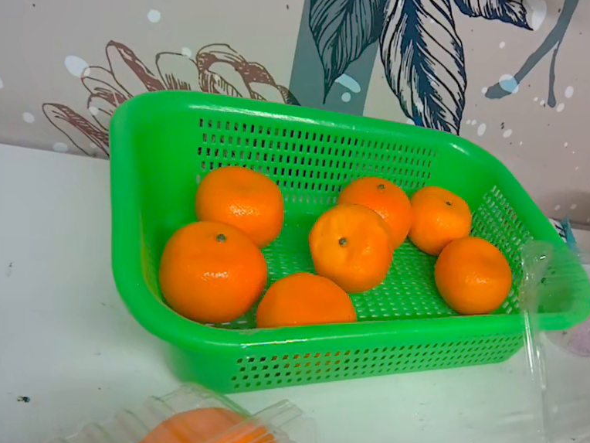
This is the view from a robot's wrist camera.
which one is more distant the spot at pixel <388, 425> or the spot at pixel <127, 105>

spot at pixel <127, 105>

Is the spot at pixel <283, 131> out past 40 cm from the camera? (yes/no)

yes

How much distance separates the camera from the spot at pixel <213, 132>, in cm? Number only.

50.8

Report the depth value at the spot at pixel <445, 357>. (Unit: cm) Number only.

41.1

